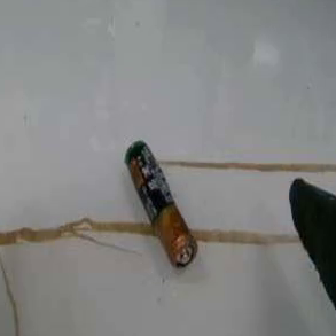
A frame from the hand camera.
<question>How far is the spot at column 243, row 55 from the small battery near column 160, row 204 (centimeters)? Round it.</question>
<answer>about 11 cm</answer>
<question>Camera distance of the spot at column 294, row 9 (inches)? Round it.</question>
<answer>about 10 in</answer>
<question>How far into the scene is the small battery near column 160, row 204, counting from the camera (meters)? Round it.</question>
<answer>about 0.13 m</answer>
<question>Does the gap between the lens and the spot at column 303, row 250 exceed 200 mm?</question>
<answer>no</answer>
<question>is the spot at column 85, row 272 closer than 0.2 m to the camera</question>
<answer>yes</answer>
